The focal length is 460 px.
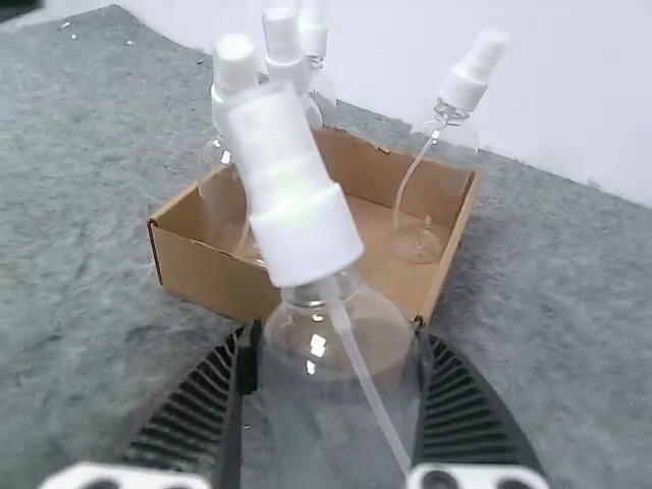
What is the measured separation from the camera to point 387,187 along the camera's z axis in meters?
0.347

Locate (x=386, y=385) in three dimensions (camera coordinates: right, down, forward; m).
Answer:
(0.012, 0.034, 0.112)

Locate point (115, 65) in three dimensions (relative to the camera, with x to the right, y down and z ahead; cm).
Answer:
(-24.5, -20.0, 51.2)

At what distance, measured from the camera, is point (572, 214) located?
14.78 inches

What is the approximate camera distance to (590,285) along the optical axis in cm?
31.1

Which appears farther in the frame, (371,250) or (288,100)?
(371,250)

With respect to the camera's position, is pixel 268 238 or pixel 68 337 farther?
pixel 68 337

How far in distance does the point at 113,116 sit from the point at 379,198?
0.262 meters

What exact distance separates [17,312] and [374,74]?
37.2 cm

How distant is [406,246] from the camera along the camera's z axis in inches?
12.70

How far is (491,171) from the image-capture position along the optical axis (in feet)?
1.370

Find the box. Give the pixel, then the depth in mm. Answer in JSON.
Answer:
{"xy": [219, 277], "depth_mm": 241}

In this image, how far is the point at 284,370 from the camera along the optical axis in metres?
0.114

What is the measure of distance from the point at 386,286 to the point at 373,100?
0.868ft

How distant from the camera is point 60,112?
0.421 meters

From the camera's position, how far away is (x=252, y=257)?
293mm

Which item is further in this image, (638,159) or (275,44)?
(638,159)

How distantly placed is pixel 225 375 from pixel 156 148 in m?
0.334
